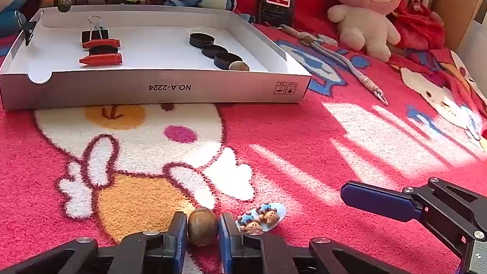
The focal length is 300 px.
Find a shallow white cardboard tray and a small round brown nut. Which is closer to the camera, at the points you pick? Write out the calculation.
Shallow white cardboard tray: at (153, 89), depth ≈ 25.3 cm
Small round brown nut: at (202, 226), depth ≈ 15.6 cm
Comparison: 15.6 < 25.3
Closer: small round brown nut
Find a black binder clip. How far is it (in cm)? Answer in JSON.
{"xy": [95, 32], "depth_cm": 33.8}
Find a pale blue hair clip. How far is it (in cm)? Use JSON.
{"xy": [263, 214], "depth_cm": 17.7}
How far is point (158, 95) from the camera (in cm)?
25.9
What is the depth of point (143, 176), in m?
0.197
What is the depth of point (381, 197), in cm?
17.7
